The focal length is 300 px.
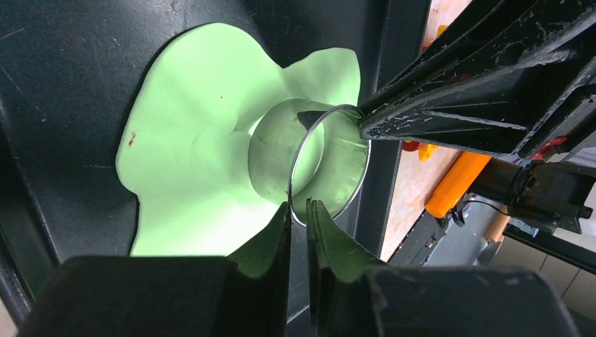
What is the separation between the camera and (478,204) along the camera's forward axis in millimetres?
601

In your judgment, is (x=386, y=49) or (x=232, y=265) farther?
(x=386, y=49)

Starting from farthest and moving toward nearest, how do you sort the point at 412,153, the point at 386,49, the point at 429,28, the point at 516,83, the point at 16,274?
1. the point at 412,153
2. the point at 429,28
3. the point at 386,49
4. the point at 516,83
5. the point at 16,274

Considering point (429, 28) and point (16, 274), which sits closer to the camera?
point (16, 274)

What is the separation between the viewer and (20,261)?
10.9cm

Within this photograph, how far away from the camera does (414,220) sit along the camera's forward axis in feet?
1.325

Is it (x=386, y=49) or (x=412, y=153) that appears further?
(x=412, y=153)

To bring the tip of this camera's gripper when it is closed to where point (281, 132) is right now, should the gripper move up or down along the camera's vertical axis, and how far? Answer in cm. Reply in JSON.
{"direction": "up", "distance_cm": 3.8}

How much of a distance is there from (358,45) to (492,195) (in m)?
0.351

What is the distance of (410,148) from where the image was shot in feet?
0.908

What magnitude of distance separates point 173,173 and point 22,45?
0.069 m

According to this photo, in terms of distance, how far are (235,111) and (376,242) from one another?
0.199 meters

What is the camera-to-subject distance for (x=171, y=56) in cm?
12.5

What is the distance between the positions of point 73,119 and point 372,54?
0.604ft

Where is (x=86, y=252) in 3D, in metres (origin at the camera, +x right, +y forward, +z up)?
(-0.094, 0.130, -0.036)

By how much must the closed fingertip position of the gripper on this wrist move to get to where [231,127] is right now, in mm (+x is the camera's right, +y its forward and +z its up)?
(-36, 6, 40)

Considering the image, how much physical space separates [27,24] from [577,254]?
5.271 m

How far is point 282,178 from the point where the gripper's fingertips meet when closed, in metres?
0.018

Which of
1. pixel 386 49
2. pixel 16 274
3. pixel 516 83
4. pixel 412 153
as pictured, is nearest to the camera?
pixel 16 274

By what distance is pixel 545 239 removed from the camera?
4043 millimetres

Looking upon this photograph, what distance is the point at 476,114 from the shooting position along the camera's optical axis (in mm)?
143

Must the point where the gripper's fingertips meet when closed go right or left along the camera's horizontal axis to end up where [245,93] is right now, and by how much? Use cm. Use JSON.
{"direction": "left", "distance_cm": 2.9}

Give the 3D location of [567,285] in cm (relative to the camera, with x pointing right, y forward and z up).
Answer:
(341.0, 387.2, -150.9)

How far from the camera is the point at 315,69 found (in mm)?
184

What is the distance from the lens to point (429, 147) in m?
0.278

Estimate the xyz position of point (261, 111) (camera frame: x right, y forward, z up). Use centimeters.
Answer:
(-2.3, 16.6, 3.1)

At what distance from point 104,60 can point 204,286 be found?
114 millimetres
